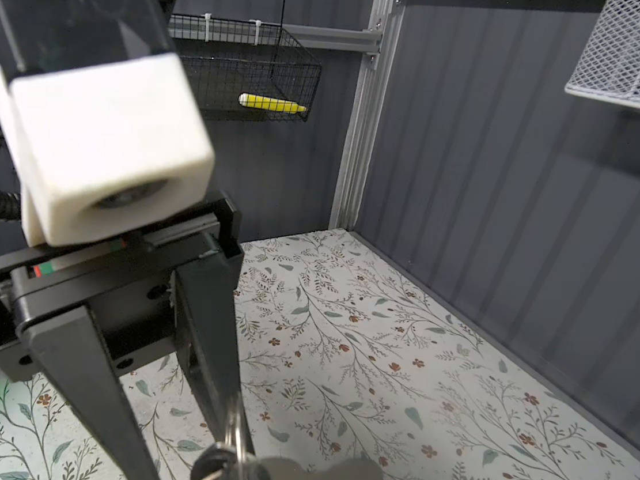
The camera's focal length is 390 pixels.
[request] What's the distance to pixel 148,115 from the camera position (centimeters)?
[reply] 6.7 cm
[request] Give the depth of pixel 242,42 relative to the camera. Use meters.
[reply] 0.667 m
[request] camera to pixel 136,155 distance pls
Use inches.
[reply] 2.5 in
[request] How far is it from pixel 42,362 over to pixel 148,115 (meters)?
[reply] 0.083 m
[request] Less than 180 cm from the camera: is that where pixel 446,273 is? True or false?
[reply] True
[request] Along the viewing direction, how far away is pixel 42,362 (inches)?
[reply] 4.0 in
